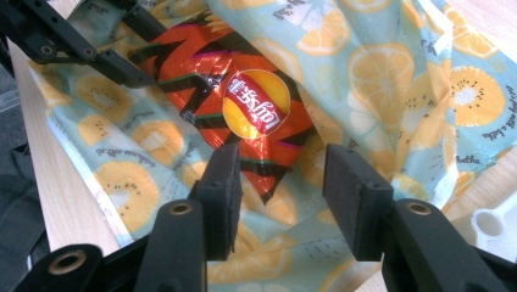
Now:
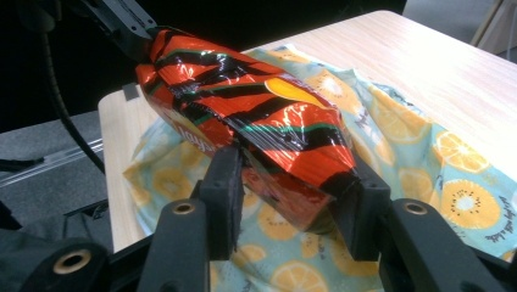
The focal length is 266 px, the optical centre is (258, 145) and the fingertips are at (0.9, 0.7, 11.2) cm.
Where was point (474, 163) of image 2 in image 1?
[483, 45]
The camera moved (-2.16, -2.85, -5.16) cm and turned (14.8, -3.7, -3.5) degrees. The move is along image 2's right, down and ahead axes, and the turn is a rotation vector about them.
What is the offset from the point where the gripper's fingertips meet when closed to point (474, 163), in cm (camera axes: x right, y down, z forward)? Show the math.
Same point in image 1: (483, 45)
Lens distortion: small
With the camera's turn undone = (483, 45) rotated by (-14.8, 3.7, 3.5) degrees = (504, 129)
Shift in y = 129 - 163 = -34 px
Pixels from centre = 129 - 145 = -16 px
Depth = (focal length × move down - pixels from centre × move ahead) / shift = (266 × (-2.85) - (-16) × (-5.16)) / (-34) = (-758.1 - 82.56) / (-34) = -840.66 / (-34) = 24.7 cm
Right of the camera ≈ 20.4 cm
Down from the camera ≈ 1.7 cm
From the fingertips = (right, down, depth) - fingertips = (20.4, 1.7, 24.7) - (0.9, 0.7, 11.2) = (19.5, 1.0, 13.5) cm
Between the fingers? no
